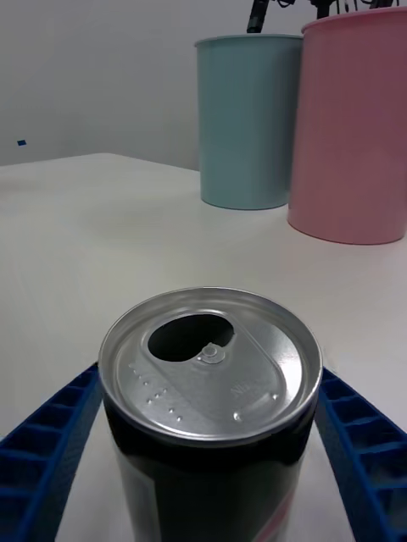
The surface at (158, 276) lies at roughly 0.326 meters from the camera.
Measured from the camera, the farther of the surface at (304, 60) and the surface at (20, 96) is the surface at (20, 96).
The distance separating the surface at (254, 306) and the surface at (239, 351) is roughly 0.018 meters.
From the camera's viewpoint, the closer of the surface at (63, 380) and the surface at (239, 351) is the surface at (239, 351).
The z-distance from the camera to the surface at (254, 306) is 0.096 meters.
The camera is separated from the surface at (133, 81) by 1.547 meters.
